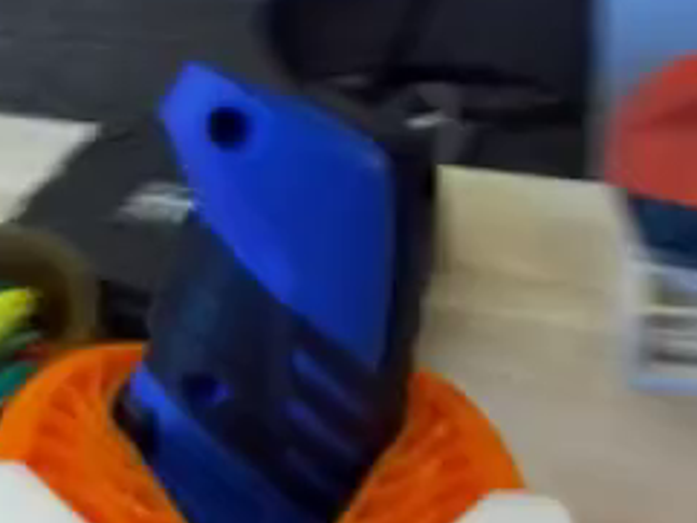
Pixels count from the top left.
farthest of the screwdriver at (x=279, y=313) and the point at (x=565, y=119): the point at (x=565, y=119)
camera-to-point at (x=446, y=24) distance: 1.62m
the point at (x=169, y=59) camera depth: 2.72m
